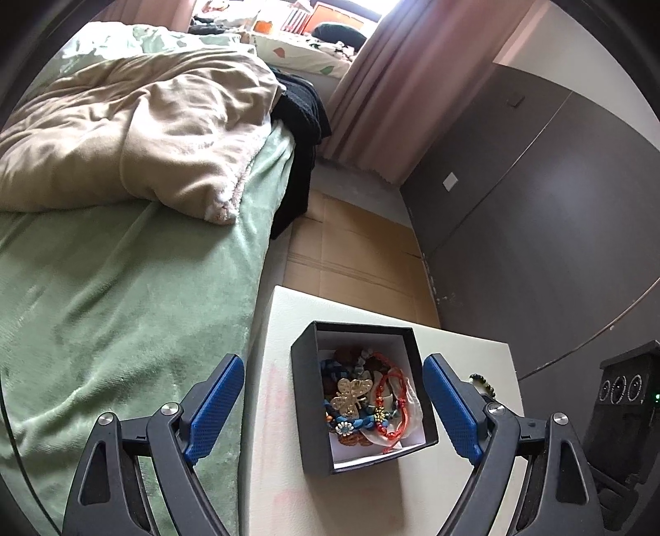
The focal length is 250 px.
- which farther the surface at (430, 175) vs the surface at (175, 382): the surface at (430, 175)
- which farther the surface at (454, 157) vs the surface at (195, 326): the surface at (454, 157)
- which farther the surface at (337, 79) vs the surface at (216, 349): the surface at (337, 79)
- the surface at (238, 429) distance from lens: 0.177 m
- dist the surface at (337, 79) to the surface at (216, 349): 1.499 m
